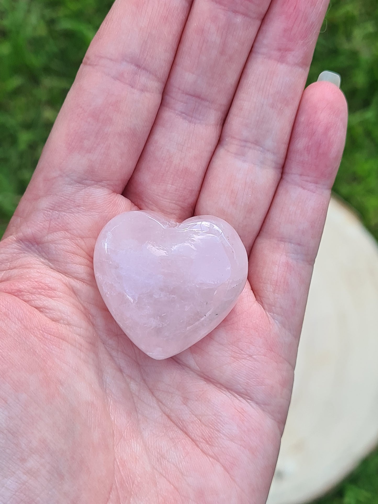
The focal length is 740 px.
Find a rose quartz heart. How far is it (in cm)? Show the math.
Pixel: (169, 277)
Opposite edges: (95, 274), (244, 280)
Apparent size = √((244 - 95)² + (280 - 274)²) = 149 px
Actual size ≈ 4.2 cm
Depth = focal length · actual size / apparent size = 740 · 4.2 / 149 = 20.9 cm
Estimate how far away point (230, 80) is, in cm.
22.7
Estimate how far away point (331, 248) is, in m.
0.289
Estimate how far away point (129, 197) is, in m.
0.226
